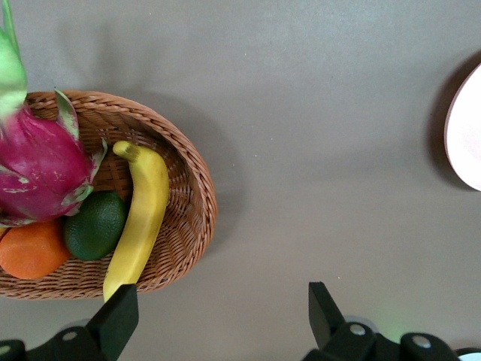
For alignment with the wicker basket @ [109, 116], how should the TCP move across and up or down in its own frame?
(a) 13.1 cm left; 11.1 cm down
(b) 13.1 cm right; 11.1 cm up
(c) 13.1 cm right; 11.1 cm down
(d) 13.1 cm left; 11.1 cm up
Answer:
(d) 13.1 cm left; 11.1 cm up
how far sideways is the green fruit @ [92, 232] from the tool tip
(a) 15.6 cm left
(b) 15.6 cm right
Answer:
(a) 15.6 cm left
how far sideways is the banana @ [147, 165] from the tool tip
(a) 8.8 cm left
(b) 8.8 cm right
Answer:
(a) 8.8 cm left
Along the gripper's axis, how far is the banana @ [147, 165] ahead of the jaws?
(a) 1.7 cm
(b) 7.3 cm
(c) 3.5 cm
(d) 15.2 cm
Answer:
(d) 15.2 cm
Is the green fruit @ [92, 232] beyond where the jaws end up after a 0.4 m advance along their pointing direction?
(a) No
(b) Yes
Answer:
(a) No
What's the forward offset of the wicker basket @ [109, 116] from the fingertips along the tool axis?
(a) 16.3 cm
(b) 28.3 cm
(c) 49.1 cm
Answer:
(a) 16.3 cm
